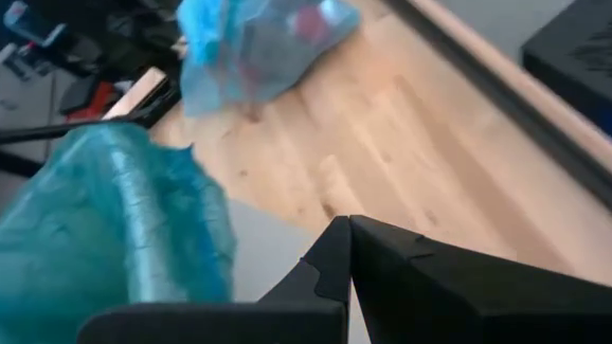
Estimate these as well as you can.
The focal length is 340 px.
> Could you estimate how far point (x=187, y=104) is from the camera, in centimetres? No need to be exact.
about 61 cm
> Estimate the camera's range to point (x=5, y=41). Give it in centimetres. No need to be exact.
about 225 cm
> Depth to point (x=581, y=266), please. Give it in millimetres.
about 279 mm
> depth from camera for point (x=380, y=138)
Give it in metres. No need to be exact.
about 0.43 m
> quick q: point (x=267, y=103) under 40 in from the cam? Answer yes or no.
yes
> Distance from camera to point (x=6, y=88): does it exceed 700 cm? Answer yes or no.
no
